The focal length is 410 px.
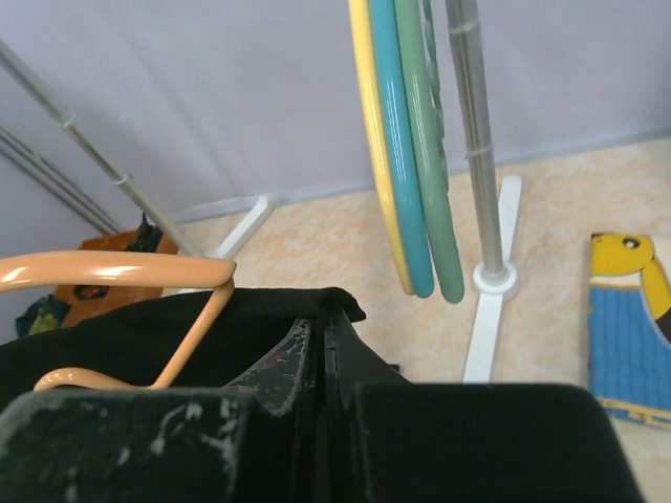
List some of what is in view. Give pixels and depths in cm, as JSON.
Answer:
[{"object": "blue-and-yellow garment", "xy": [629, 326], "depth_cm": 45.2}]

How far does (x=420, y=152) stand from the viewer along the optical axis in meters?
0.18

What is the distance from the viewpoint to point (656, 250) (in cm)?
49.1

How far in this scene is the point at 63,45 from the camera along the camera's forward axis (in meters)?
0.64

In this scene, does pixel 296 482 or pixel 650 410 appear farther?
pixel 650 410

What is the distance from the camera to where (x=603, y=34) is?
53.7 cm

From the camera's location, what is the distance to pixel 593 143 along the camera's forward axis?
649 mm

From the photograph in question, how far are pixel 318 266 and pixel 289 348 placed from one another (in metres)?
0.61

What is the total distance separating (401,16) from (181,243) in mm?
601

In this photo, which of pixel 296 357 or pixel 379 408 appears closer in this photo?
pixel 379 408

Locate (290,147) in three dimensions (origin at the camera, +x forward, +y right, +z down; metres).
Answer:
(0.765, -0.083, -0.200)

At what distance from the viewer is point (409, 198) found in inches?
7.30

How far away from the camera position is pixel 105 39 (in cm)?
62.6

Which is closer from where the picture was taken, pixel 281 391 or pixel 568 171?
pixel 281 391

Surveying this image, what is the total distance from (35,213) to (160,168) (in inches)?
11.10

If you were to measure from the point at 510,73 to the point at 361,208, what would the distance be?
0.32 metres

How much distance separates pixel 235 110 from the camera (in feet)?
2.34

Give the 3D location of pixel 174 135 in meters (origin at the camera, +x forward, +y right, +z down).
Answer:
(0.774, -0.304, -0.226)
